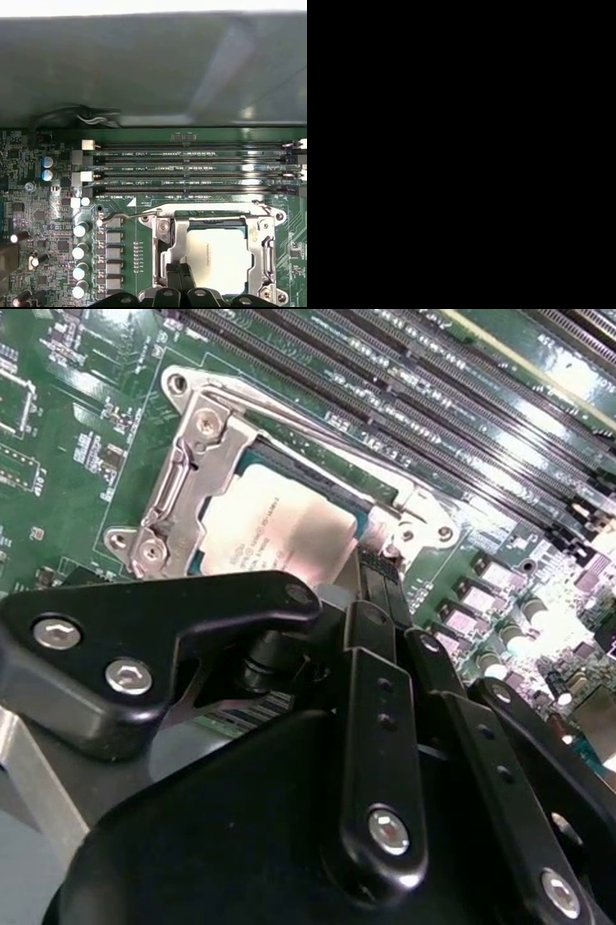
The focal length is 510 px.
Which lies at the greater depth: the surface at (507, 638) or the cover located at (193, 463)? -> The surface at (507, 638)
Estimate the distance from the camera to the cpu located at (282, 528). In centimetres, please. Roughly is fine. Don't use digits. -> Sixteen centimetres
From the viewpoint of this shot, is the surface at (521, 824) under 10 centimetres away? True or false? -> True
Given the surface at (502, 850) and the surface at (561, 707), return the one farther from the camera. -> The surface at (561, 707)
